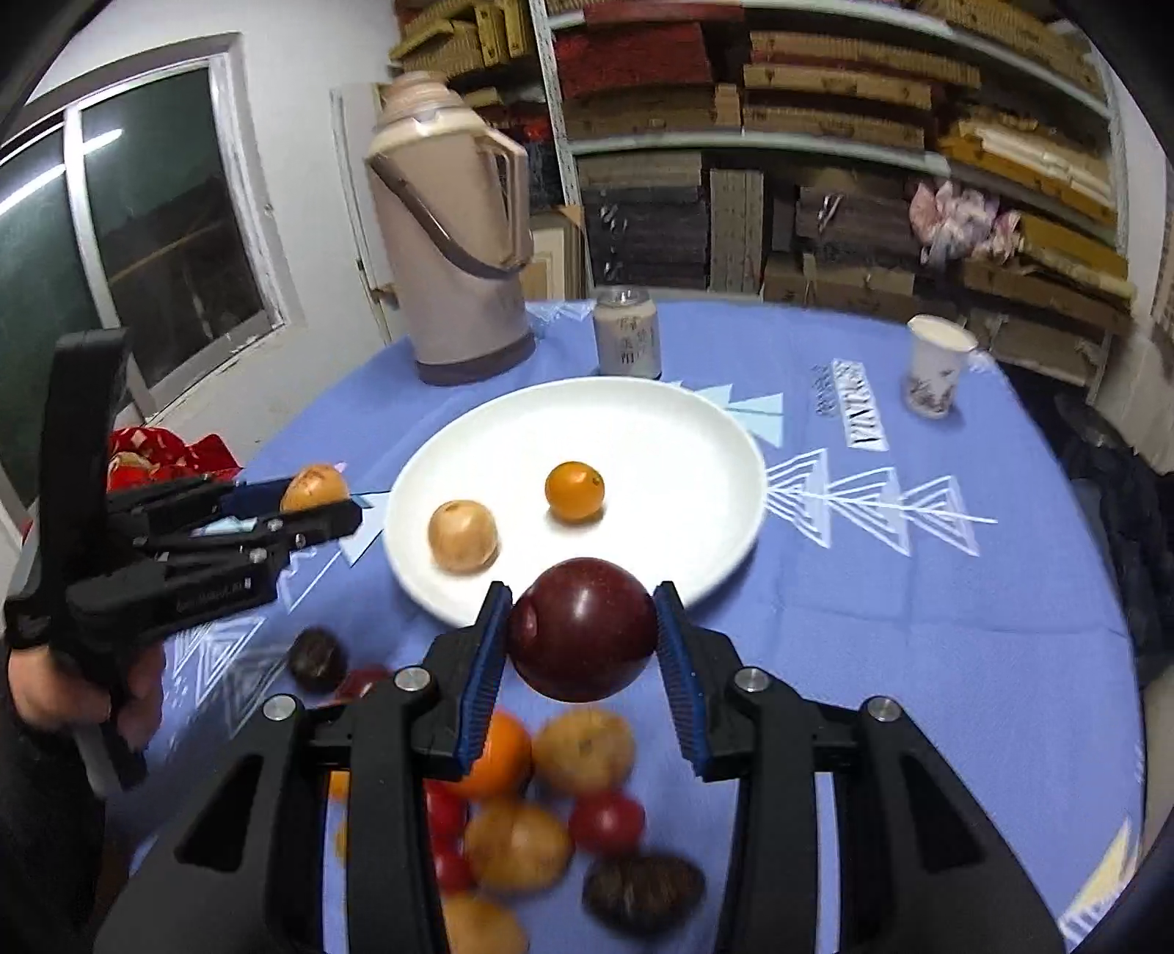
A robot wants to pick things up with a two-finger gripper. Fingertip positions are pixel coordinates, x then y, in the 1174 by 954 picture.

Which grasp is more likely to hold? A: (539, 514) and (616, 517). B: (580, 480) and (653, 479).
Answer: A

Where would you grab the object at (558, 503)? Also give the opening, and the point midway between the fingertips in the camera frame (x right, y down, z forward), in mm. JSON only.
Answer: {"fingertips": [[539, 495], [624, 515]], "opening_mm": 64, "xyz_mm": [0, 15, 300]}

